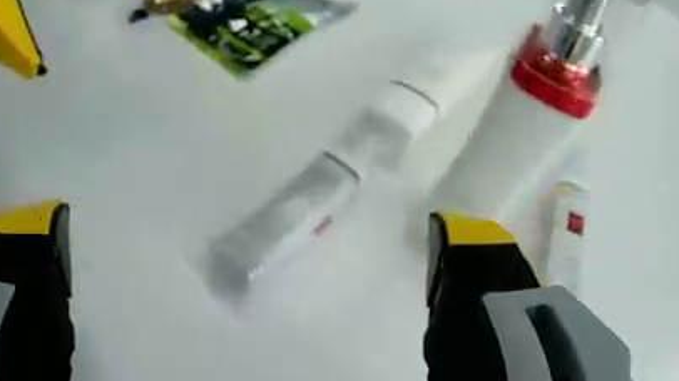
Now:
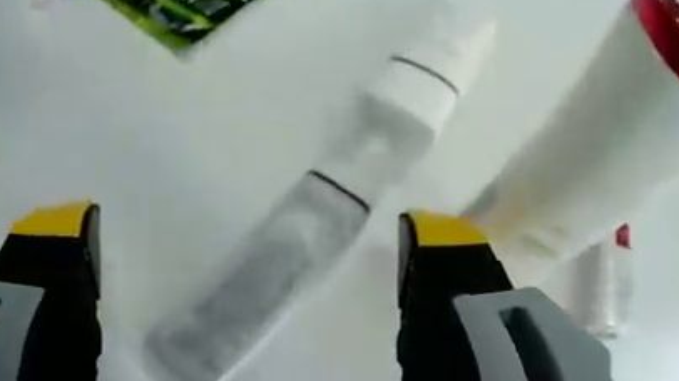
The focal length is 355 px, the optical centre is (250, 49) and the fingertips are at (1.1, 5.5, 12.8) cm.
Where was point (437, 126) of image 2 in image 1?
[415, 131]
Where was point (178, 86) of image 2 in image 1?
[237, 103]
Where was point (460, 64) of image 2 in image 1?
[445, 87]
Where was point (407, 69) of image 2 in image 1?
[401, 90]
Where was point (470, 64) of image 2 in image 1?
[455, 87]
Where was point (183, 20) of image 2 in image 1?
[243, 53]
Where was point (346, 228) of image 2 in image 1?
[342, 189]
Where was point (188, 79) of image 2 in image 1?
[246, 98]
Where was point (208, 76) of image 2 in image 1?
[261, 96]
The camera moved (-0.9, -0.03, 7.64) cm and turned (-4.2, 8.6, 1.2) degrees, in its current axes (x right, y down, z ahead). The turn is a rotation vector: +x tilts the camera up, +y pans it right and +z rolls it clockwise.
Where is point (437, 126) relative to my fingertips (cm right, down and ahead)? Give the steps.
Same point in image 1: (415, 131)
Lens distortion: large, but it has little effect on this depth
With the camera's turn undone = (415, 131) rotated by (4.2, -8.6, -1.2) degrees = (354, 98)
Parallax in x = 354 - 437 = -83 px
Pixels from centre = 354 - 250 = 104 px
Depth = (focal length * move right - pixels from centre * move ahead) / parallax = (355 * (-0.9) - 104 * 7.64) / (-83) = (-319.5 - 794.56) / (-83) = -1114.06 / (-83) = 13.4 cm
Right of the camera ~ 7.9 cm
Down from the camera ~ 3.3 cm
From the fingertips = (right, down, depth) - fingertips = (7.9, 3.3, 13.4) - (1.1, 5.5, 12.8) = (6.8, -2.2, 0.6) cm
Is that point where the fingertips would close? no
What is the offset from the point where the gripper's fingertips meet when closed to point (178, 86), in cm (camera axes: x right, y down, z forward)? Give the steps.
Same point in image 1: (237, 103)
Lens distortion: small
With the camera's turn undone = (237, 103) rotated by (4.2, -8.6, -1.2) degrees = (184, 78)
Parallax in y = 78 - 86 = -8 px, too small to triangulate
Depth ~ 17.9 cm
Right of the camera = (x - centre x) * depth / focal length = (178 - 250) * 17.9 / 355 = -3.6 cm
Down from the camera = (y - centre y) * depth / focal length = (86 - 49) * 17.9 / 355 = 1.9 cm
From the fingertips = (right, down, depth) - fingertips = (-3.6, 1.9, 17.9) - (1.1, 5.5, 12.8) = (-4.7, -3.6, 5.1) cm
Is that point where the fingertips would close? no
